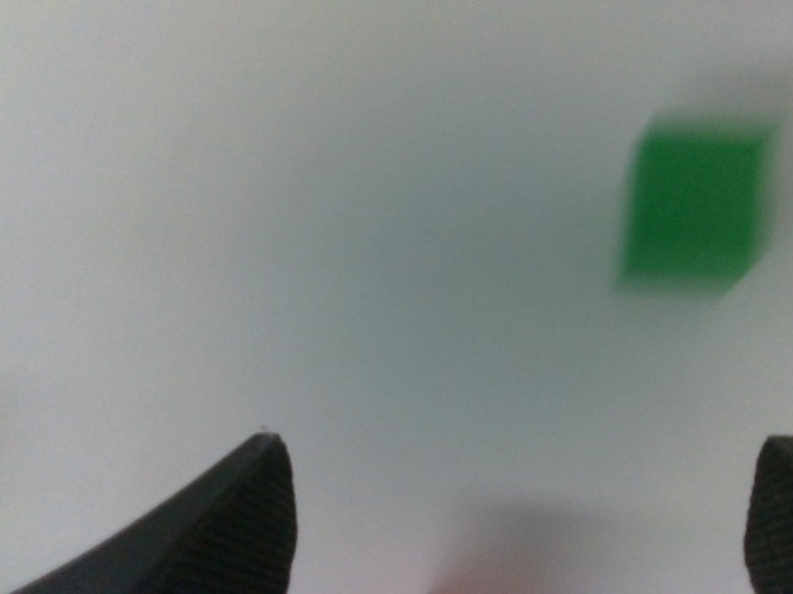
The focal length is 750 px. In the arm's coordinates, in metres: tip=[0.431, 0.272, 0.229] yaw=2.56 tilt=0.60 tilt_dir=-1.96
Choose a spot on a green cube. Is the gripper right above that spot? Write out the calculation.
Green cube: pixel (694, 225)
Going straight down, the gripper lands at: (558, 480)
Offset right in the image ≈ 0.055 m
Offset up in the image ≈ 0.097 m
Image right, in the arm's axes = (cos(yaw), sin(yaw)) = (cos(2.56), sin(2.56)) = (-0.836, 0.549)
Image up, in the arm's axes = (-sin(yaw), cos(yaw)) = (-0.549, -0.836)
Move = offset right × image right + offset up × image up = 0.055 × (-0.836, 0.549) + 0.097 × (-0.549, -0.836) = (-0.099, -0.051) m
Goal = tip + move = (0.431, 0.272) + (-0.099, -0.051) = (0.332, 0.221) m
Distance to move = √((-0.099)² + (-0.051)²) = 0.111 m
Lined up (within 0.02 m)? 0.111 ≥ 0.02, so no
